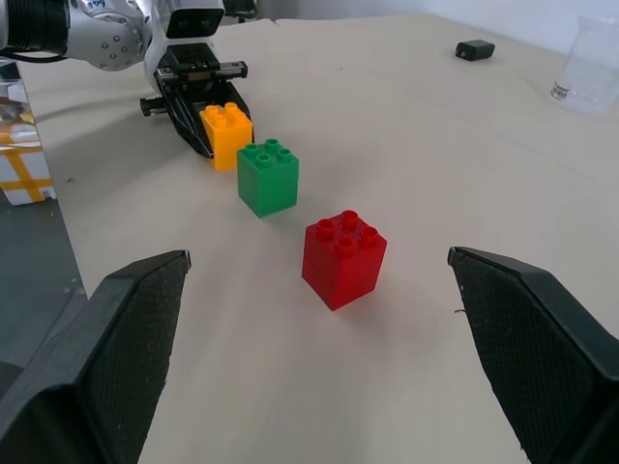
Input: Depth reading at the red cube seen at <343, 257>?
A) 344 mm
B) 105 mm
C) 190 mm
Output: C) 190 mm
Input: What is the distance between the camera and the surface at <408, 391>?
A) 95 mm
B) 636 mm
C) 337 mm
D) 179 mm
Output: D) 179 mm
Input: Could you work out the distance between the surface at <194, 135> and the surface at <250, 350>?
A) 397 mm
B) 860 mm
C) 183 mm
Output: C) 183 mm
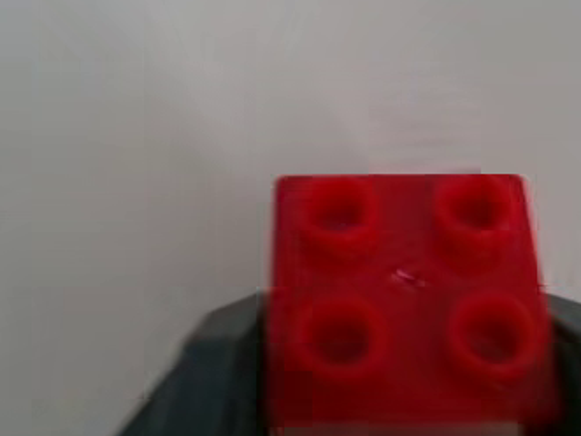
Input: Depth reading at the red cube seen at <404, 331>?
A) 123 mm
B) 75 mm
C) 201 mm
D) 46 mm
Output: B) 75 mm
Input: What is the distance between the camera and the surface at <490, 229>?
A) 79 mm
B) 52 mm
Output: A) 79 mm
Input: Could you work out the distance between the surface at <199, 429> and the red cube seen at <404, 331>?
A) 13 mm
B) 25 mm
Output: B) 25 mm
